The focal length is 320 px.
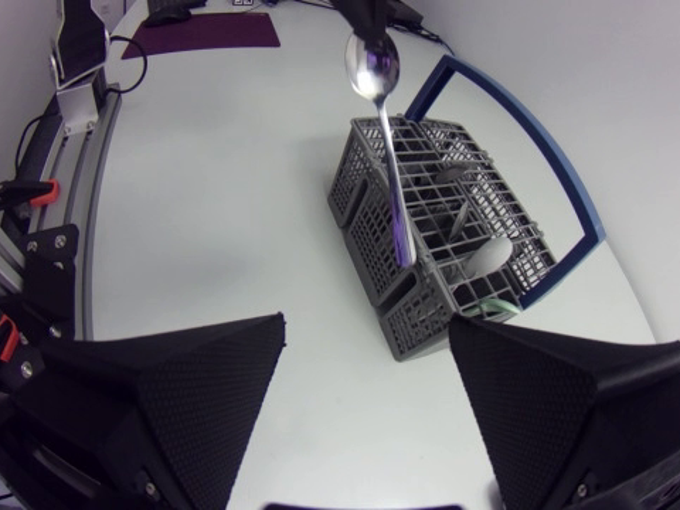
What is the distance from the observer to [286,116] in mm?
454

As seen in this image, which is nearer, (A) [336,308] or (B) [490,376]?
(B) [490,376]

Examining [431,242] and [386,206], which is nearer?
[431,242]

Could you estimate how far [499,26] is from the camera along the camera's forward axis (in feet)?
2.136

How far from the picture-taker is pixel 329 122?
472 millimetres

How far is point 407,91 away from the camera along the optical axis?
59.6 cm

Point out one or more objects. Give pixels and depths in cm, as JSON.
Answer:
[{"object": "basket", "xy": [366, 233], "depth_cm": 31.8}]

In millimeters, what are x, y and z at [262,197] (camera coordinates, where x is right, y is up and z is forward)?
(-91, 66, 367)

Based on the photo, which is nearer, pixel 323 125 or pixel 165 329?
pixel 165 329

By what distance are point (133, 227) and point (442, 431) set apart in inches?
15.21

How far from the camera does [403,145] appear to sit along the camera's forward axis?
0.949 ft

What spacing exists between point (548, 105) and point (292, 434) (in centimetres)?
83.7

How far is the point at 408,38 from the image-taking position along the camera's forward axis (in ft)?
2.647

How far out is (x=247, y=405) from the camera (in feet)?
0.276

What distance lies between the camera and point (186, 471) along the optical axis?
0.054 m

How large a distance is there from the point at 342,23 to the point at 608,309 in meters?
0.960

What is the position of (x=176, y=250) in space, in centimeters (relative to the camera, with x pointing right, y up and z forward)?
(-17.1, 0.3, 30.6)

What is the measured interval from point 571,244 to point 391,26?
83.2cm
